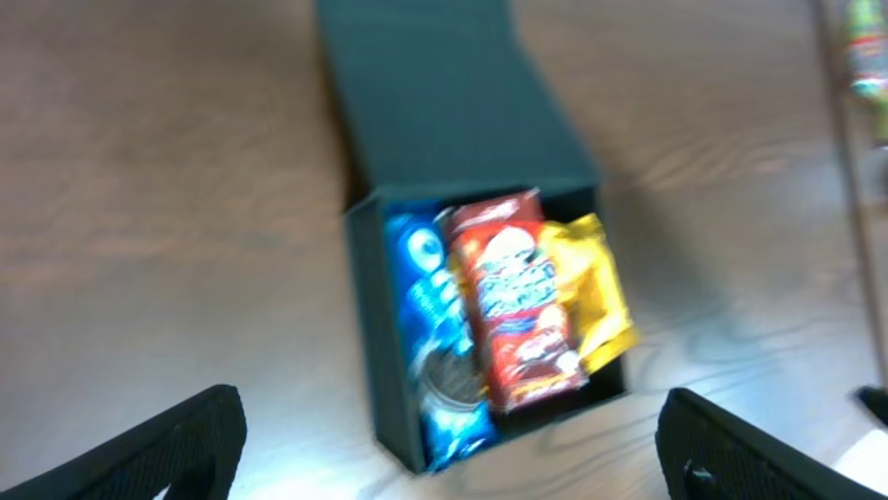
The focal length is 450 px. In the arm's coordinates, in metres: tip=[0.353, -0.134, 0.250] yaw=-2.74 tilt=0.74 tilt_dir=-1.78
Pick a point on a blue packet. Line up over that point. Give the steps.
Blue packet: pixel (433, 321)
Going straight down, the gripper lands at: (275, 336)
Error right in the image ≈ 0.088 m
Error up in the image ≈ 0.014 m
Image right, in the arm's axes = (cos(yaw), sin(yaw)) = (cos(-2.74), sin(-2.74)) = (-0.920, -0.391)
Image up, in the arm's axes = (-sin(yaw), cos(yaw)) = (0.391, -0.920)
Move = error right × image right + error up × image up = 0.088 × (-0.920, -0.391) + 0.014 × (0.391, -0.920) = (-0.075, -0.047) m
Goal = tip + move = (0.353, -0.134) + (-0.075, -0.047) = (0.278, -0.181) m
Distance to move = √((-0.075)² + (-0.047)²) = 0.089 m
Already lined up (within 0.02 m)? 0.089 ≥ 0.02, so no
